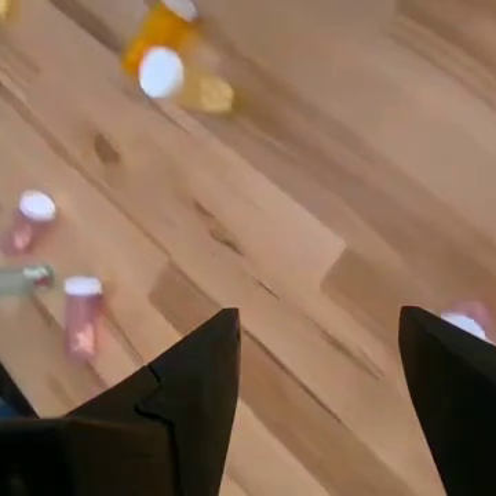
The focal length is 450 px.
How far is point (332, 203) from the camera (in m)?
0.264
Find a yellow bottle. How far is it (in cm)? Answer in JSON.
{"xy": [167, 32], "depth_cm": 29.8}
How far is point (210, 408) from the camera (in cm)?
7.6
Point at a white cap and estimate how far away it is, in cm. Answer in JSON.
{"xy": [160, 70], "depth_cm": 23.8}
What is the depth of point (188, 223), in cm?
31.4
